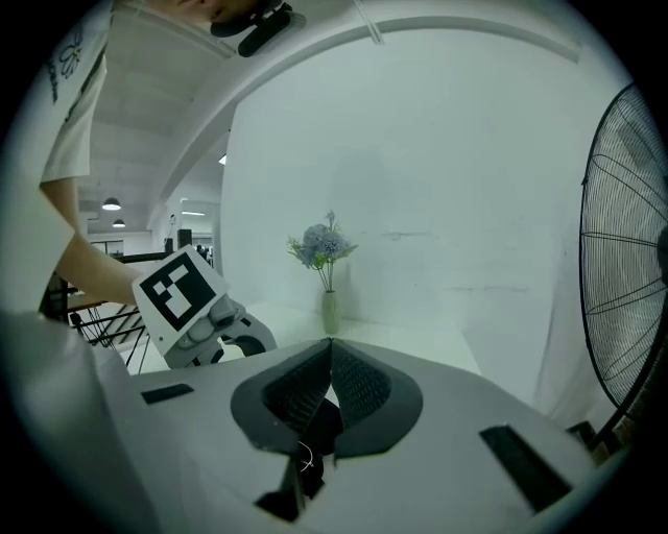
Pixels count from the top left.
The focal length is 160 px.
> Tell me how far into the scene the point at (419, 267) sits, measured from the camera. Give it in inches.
16.1
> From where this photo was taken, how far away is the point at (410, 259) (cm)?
41.7
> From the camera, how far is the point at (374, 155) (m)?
0.426
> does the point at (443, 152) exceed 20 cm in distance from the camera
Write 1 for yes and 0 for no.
1
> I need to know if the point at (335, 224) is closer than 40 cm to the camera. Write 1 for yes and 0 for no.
0
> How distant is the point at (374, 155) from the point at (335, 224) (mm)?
252
